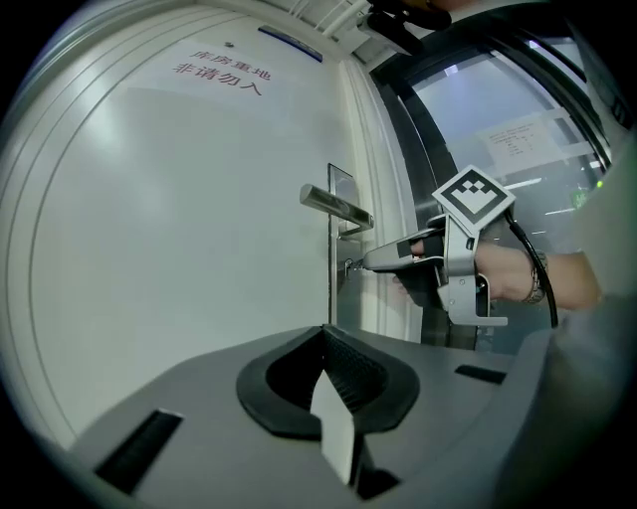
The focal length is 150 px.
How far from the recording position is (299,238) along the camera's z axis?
0.21 metres

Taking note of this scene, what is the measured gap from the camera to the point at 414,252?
0.505 feet

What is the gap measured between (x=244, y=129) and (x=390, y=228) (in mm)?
323

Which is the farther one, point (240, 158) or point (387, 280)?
point (387, 280)

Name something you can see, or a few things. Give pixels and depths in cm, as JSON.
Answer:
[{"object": "key", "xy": [351, 265], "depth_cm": 25.8}]

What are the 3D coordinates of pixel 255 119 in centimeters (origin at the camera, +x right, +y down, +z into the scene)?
(-10.5, -21.7, 18.4)

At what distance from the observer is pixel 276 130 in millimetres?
207

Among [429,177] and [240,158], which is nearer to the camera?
[240,158]

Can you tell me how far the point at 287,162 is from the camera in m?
0.21

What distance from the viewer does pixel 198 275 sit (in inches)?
5.23

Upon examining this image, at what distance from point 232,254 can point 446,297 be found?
234 mm

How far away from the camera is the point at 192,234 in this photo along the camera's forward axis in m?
0.13

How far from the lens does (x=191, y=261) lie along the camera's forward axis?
130mm

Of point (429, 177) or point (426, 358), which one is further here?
point (429, 177)

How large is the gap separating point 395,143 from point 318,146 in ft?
1.48

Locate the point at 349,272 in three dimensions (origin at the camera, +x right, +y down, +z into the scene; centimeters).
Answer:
(5.1, 3.3, 25.5)

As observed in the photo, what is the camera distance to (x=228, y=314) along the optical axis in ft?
0.48

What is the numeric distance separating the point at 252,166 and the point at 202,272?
0.15 meters
